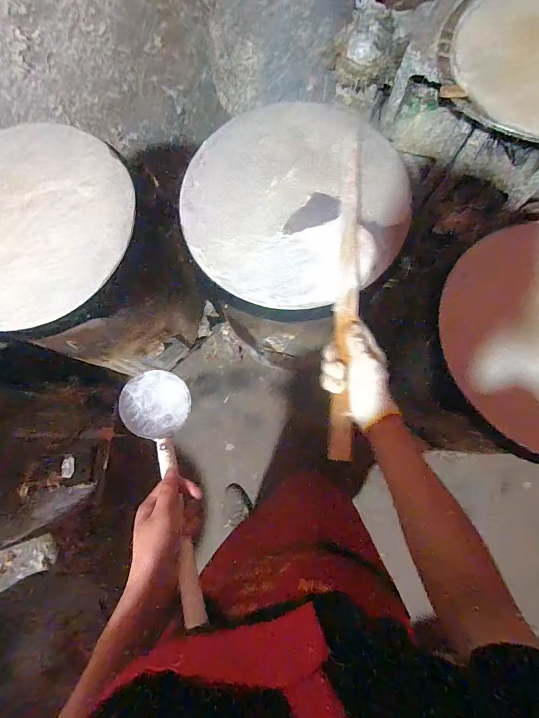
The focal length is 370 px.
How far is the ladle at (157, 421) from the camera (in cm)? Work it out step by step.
Edge pixels: (167, 371), (187, 629)
Real span ≈ 31.5 cm
Span in pixels = √((187 − 167)² + (629 − 371)²) = 259 px
Distance from the camera = focal length × real span ÷ span in pixels = 370 × 31.5 ÷ 259 = 45.0 cm
